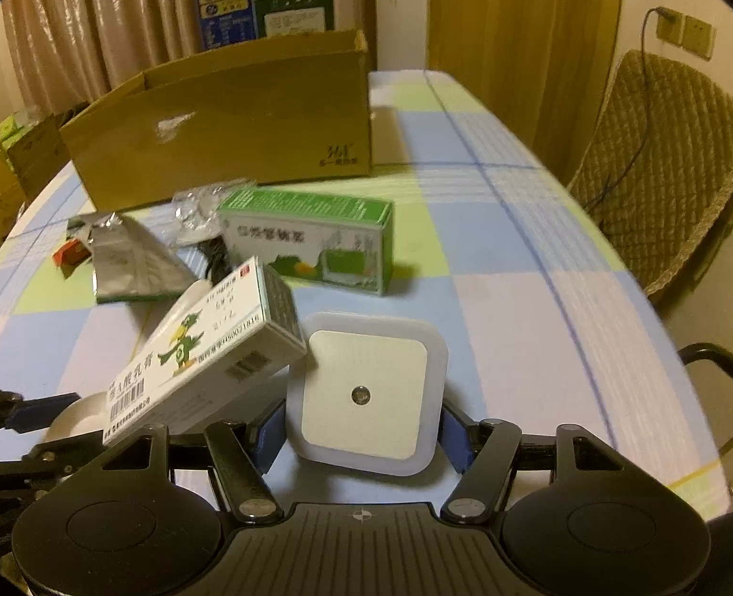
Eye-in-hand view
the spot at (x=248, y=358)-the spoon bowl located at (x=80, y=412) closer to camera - the spot at (x=248, y=358)
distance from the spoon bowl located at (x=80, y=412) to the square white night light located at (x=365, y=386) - 7.5 in
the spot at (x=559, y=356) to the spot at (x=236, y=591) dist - 8.5 in
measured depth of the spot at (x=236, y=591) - 1.3 in
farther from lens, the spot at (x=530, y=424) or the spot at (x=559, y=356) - the spot at (x=559, y=356)
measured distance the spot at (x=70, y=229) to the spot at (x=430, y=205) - 13.3 in
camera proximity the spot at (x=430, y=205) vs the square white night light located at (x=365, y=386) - the square white night light located at (x=365, y=386)
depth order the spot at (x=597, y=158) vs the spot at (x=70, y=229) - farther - the spot at (x=597, y=158)
